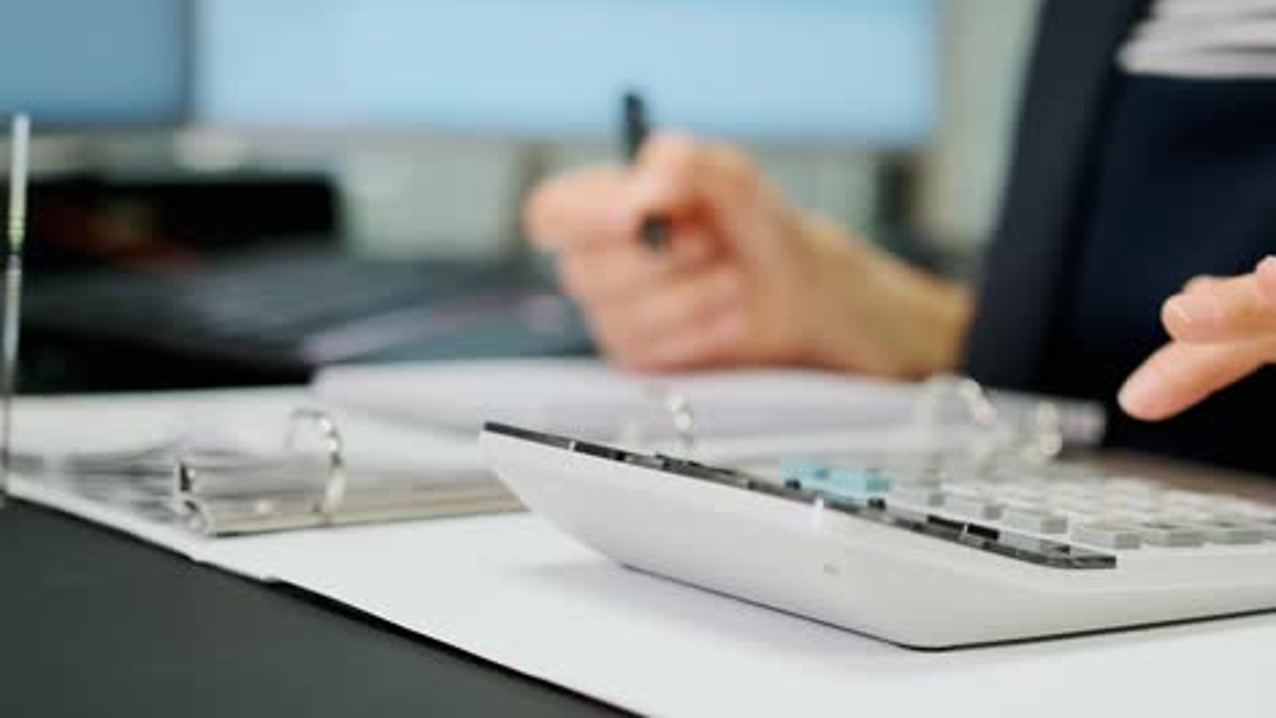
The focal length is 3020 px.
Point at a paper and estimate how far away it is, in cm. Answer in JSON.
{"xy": [643, 396], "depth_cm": 85.6}
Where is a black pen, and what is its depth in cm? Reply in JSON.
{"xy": [632, 153], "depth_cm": 104.1}
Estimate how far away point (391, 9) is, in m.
1.04
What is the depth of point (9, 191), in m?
0.79
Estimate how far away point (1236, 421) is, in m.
1.01
